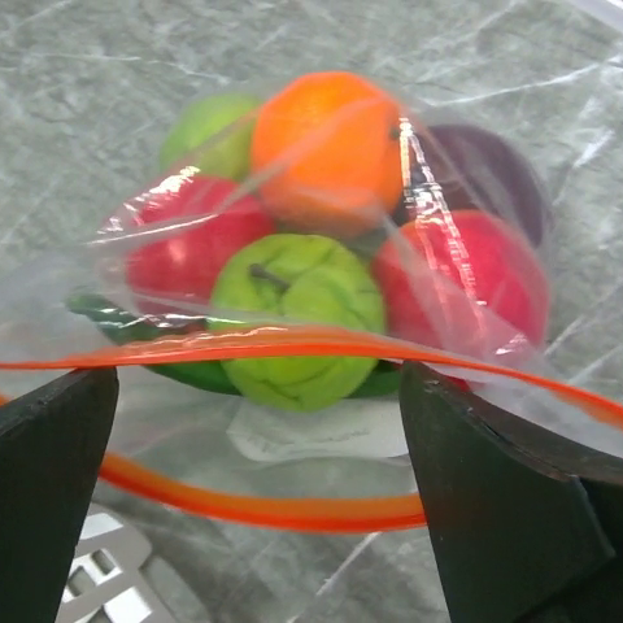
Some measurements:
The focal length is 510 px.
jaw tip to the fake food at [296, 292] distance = 4.6 cm
